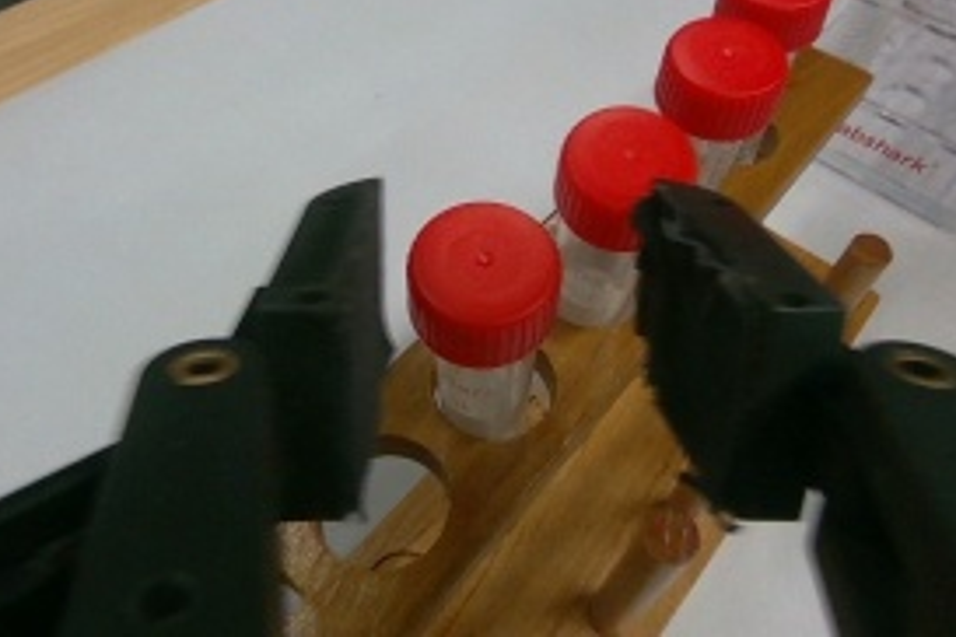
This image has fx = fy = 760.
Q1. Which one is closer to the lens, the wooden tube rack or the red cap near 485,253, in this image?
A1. The red cap.

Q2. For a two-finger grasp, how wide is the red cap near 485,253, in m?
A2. 0.020 m.

